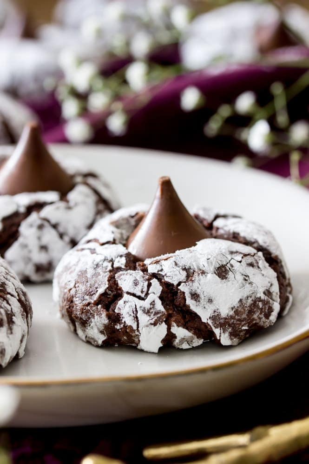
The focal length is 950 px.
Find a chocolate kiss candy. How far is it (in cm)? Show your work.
Location: (165, 226)
Endpoints: (141, 260), (181, 203)
Size in pixels = sqrt((181 - 141)**2 + (260 - 203)**2) = 70 px
Physical size ~ 1.7 cm
Depth = focal length * physical size / size in pixels = 950 * 1.7 / 70 = 23.1 cm
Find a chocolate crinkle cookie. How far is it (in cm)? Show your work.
Location: (172, 284)
Endpoints: (53, 289), (287, 278)
Size in pixels = sqrt((287 - 53)**2 + (289 - 278)**2) = 234 px
Physical size ~ 5.5 cm
Depth = focal length * physical size / size in pixels = 950 * 5.5 / 234 = 22.3 cm
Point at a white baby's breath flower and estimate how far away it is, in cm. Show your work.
Location: (259, 136)
Endpoints: (256, 152), (262, 119)
Size in pixels = sqrt((262 - 256)**2 + (152 - 119)**2) = 34 px
Physical size ~ 1.1 cm
Depth = focal length * physical size / size in pixels = 950 * 1.1 / 34 = 30.7 cm
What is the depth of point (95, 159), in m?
0.330
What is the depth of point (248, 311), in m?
0.221
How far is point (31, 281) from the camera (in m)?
0.259
